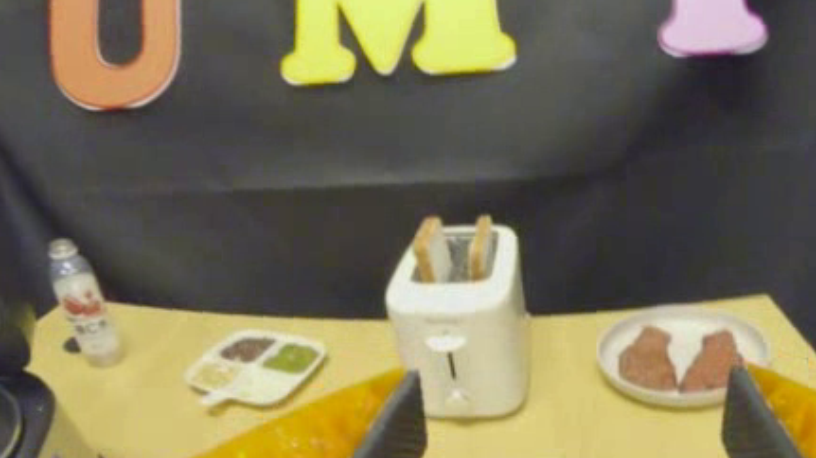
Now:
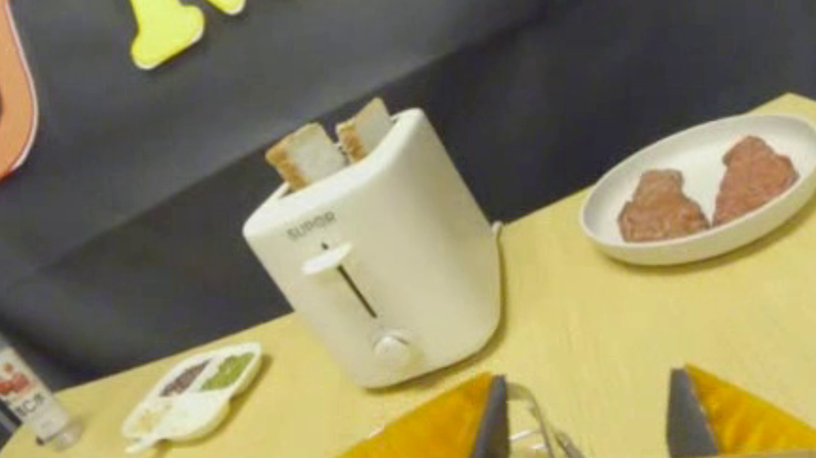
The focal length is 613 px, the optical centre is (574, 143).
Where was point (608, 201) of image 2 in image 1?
[617, 339]
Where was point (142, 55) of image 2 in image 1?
[290, 71]
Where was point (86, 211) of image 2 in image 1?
[182, 174]
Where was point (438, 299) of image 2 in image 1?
[496, 379]
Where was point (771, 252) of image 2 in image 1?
[700, 412]
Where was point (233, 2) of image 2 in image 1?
[385, 64]
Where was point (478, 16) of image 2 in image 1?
[571, 154]
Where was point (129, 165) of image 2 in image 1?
[239, 156]
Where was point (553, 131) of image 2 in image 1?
[587, 254]
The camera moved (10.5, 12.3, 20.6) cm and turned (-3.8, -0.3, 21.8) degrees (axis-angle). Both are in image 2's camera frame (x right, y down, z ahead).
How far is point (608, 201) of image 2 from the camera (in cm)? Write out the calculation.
Match in image 1: (617, 339)
Lens distortion: too large to triangulate
Depth by eye ≈ 50.0 cm
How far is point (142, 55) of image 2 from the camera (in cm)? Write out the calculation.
Match in image 1: (290, 71)
Lens distortion: too large to triangulate
Depth by eye ≈ 63.9 cm
